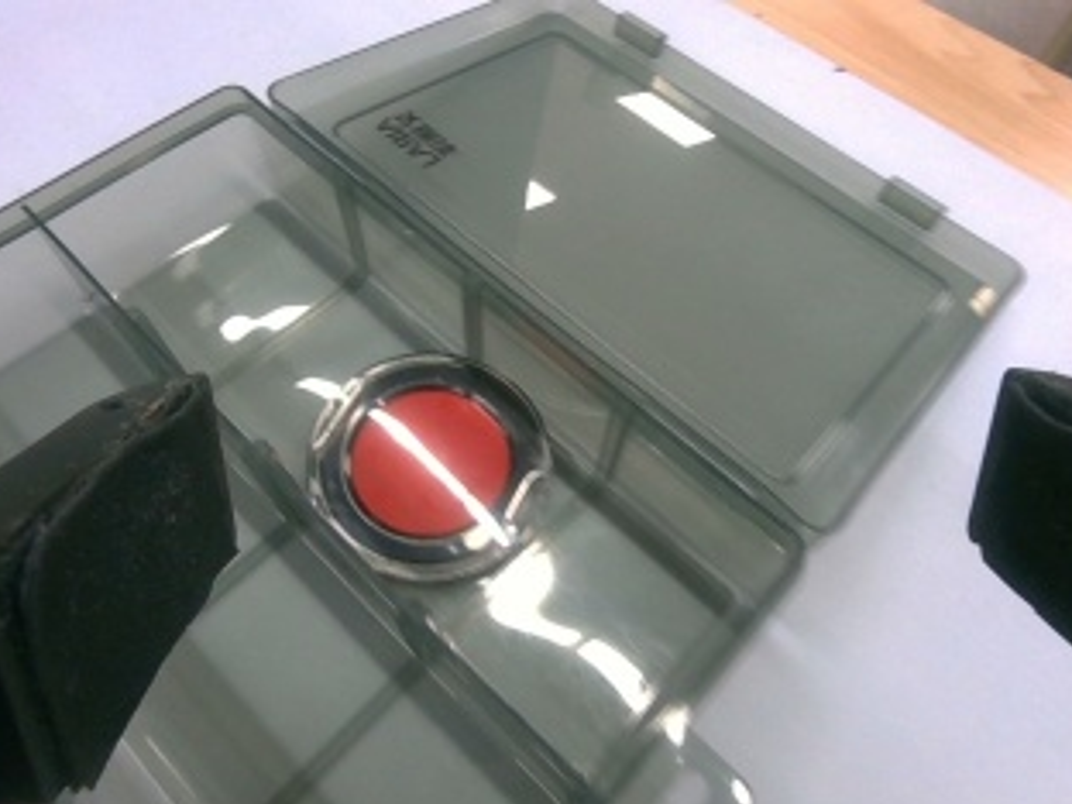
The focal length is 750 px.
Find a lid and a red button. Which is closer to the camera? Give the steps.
Lid: at (774, 290), depth ≈ 23.3 cm
Red button: at (431, 444), depth ≈ 19.4 cm
Comparison: 19.4 < 23.3
Closer to the camera: red button
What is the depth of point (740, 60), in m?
0.291
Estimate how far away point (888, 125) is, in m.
0.276
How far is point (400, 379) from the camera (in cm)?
20.2
